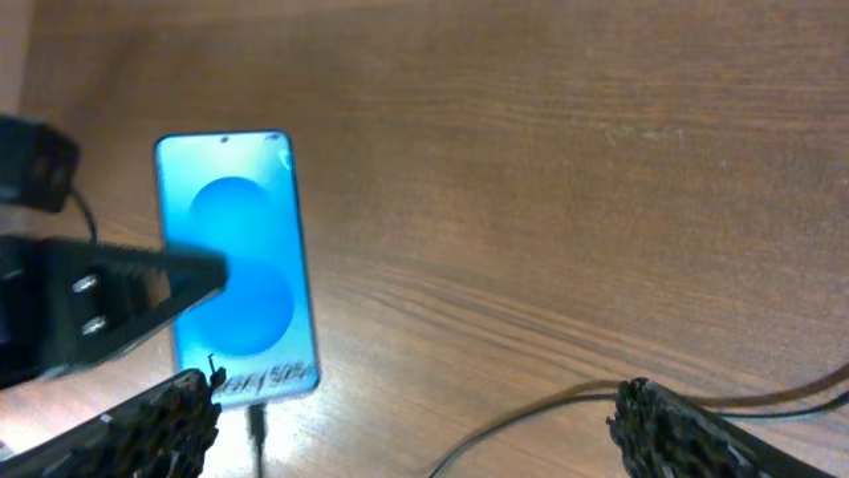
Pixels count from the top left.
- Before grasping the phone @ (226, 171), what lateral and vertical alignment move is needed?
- Left by 4.5 inches; up by 0.1 inches
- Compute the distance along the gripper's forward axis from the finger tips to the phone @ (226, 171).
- Approx. 6.6 inches
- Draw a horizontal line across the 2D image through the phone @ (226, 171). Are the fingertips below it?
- Yes
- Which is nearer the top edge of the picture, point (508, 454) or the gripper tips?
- The gripper tips
